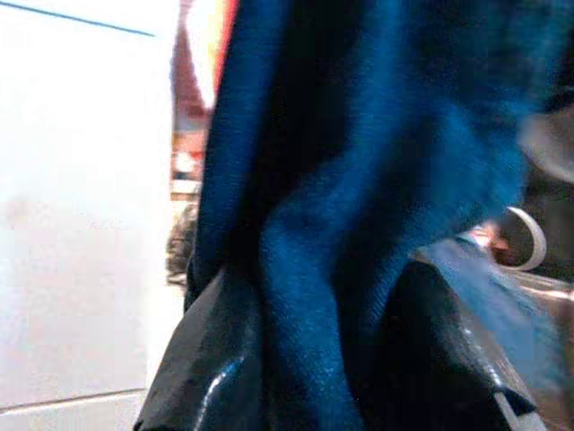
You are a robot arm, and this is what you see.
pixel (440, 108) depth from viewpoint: 7.4 cm
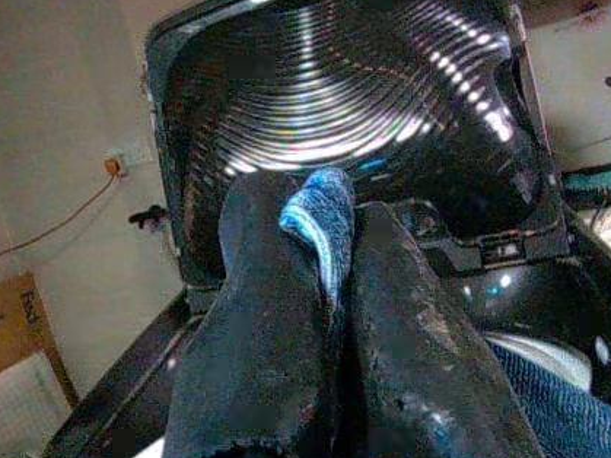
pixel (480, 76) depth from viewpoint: 61.6 cm
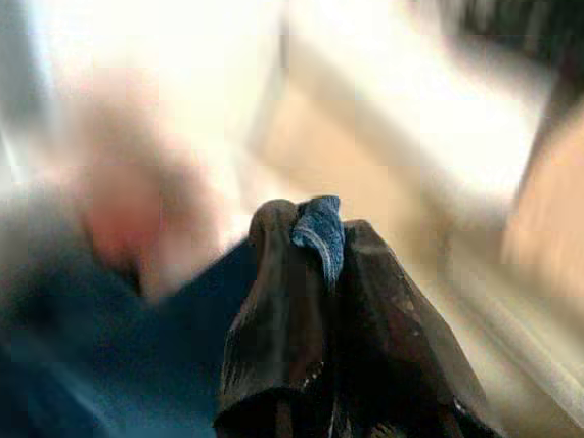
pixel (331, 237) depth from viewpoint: 7.6 cm
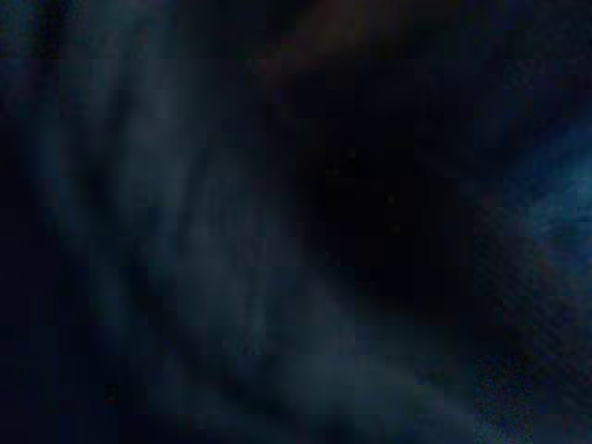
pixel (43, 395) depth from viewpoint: 7.4 cm
